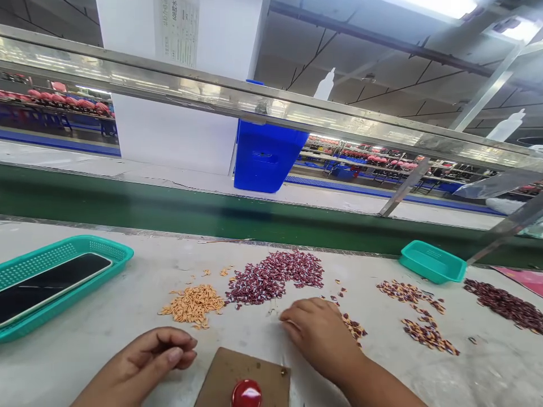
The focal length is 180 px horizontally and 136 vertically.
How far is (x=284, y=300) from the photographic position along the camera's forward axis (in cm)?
39.1

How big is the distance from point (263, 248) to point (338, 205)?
0.743 metres

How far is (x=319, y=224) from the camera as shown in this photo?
2.783ft

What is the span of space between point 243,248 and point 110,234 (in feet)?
1.187

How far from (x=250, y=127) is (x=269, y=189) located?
17.20 inches

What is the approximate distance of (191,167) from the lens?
1.183 m

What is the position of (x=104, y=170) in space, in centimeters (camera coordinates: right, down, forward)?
(-85.2, -22.3, 86.0)

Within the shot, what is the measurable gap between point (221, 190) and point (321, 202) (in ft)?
1.911

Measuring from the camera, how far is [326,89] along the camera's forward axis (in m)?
0.404

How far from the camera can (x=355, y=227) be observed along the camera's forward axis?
0.887 metres

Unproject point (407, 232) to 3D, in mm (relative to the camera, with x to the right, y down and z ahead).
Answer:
(695, 197, 966)

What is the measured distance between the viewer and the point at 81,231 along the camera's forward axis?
437 mm

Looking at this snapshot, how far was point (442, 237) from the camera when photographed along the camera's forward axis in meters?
1.004

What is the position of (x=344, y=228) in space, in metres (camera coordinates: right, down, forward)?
(0.335, 0.153, 0.859)

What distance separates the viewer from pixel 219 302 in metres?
0.350

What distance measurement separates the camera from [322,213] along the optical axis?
920 mm
